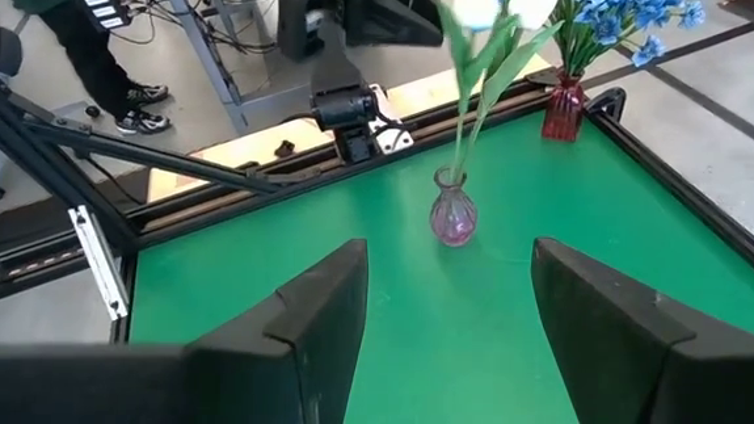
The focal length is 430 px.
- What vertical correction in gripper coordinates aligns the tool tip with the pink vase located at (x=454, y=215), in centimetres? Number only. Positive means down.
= 15.8
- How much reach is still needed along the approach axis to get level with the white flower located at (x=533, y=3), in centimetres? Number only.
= 28.7
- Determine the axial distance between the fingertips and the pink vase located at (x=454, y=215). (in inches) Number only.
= 14.6
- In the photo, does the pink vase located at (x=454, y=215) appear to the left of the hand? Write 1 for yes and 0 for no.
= 0
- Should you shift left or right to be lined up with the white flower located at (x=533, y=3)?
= right
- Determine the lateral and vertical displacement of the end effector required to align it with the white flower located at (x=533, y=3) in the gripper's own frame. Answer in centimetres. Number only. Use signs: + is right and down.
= (9.3, -7.3)
